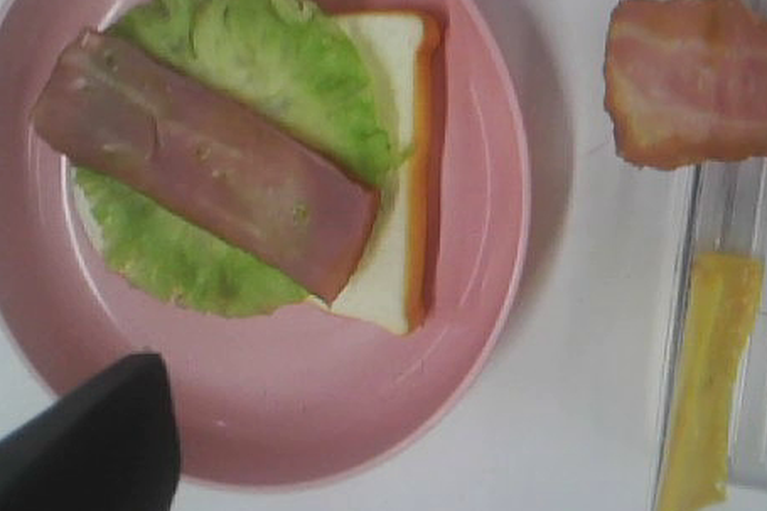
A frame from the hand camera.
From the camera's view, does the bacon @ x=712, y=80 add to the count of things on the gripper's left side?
no
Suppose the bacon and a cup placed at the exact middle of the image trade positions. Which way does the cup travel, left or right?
right
